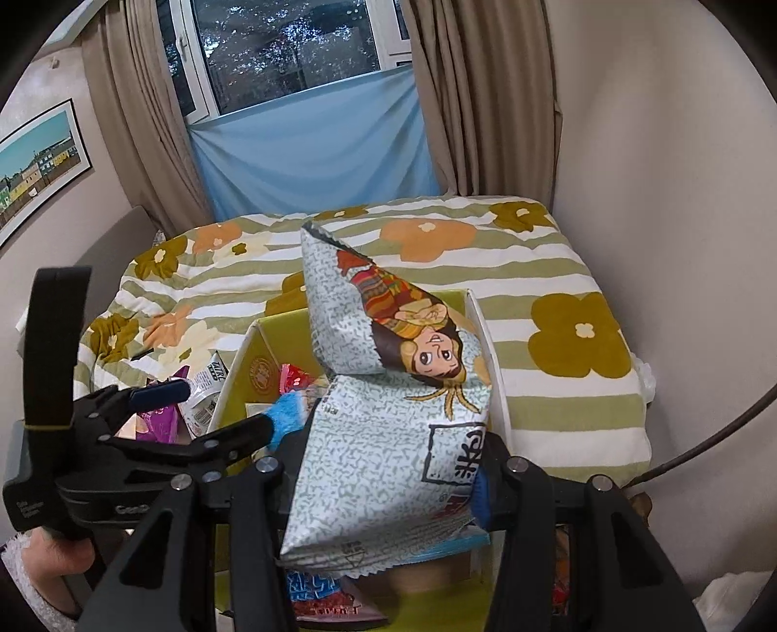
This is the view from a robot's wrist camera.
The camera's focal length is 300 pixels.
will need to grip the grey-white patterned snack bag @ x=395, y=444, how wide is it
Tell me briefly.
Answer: Maybe 5.2 centimetres.
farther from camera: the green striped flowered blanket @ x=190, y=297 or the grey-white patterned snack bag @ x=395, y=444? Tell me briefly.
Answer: the green striped flowered blanket
